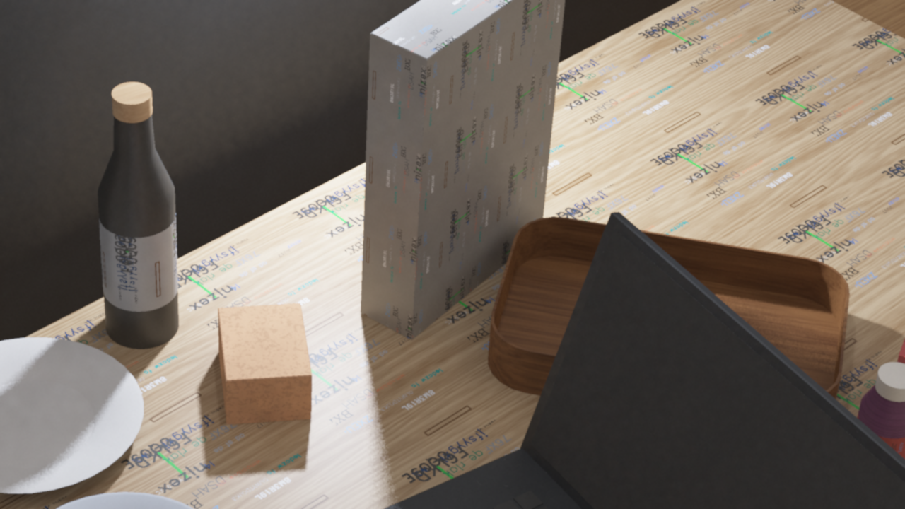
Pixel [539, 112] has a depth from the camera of 1.82 m.
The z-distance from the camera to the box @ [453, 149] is 1.73 m.
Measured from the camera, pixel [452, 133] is 1.71 m away.
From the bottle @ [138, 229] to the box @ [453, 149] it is 0.25 m.
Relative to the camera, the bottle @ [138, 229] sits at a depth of 1.70 m.
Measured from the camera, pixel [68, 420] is 1.71 m away.
